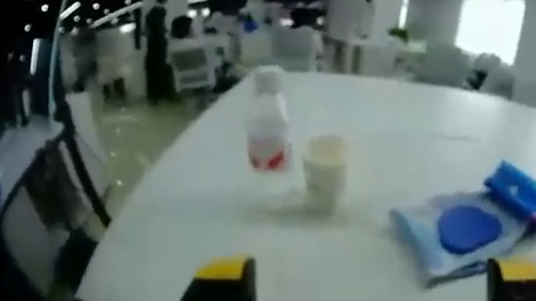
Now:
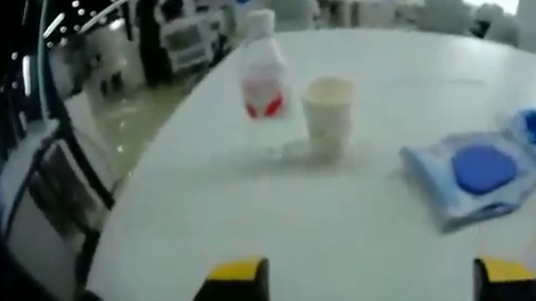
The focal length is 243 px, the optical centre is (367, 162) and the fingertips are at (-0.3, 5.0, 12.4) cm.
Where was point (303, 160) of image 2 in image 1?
[299, 210]
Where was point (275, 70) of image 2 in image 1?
[279, 127]
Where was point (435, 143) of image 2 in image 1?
[423, 203]
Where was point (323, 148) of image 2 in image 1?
[317, 203]
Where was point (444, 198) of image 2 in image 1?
[428, 257]
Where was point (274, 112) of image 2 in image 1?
[275, 166]
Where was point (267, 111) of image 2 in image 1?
[269, 164]
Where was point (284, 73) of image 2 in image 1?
[287, 131]
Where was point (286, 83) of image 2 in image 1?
[289, 142]
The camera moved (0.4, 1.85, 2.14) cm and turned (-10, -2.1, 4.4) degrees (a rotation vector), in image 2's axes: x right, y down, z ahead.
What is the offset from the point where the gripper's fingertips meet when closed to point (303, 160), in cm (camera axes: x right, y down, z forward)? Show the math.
Match in image 1: (299, 210)
Lens distortion: too large to triangulate
Depth by eye ~ 29.1 cm
Right of the camera = (x - centre x) * depth / focal length = (303 - 367) * 29.1 / 243 = -7.7 cm
Down from the camera = (y - centre y) * depth / focal length = (160 - 162) * 29.1 / 243 = -0.2 cm
Offset = (right, down, depth) - fingertips = (-7.7, -0.2, 29.1) - (-0.3, 5.0, 12.4) = (-7.4, -5.2, 16.7) cm
If I closed now, would that point be between the fingertips? no
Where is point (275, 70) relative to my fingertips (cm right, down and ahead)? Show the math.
Match in image 1: (279, 127)
Lens distortion: too large to triangulate
Depth by eye ~ 22.0 cm
Right of the camera ~ -9.3 cm
Down from the camera ~ -9.3 cm
Offset = (right, down, depth) - fingertips = (-9.3, -9.3, 22.0) - (-0.3, 5.0, 12.4) = (-9.0, -14.3, 9.6) cm
If I closed now, would that point be between the fingertips? no
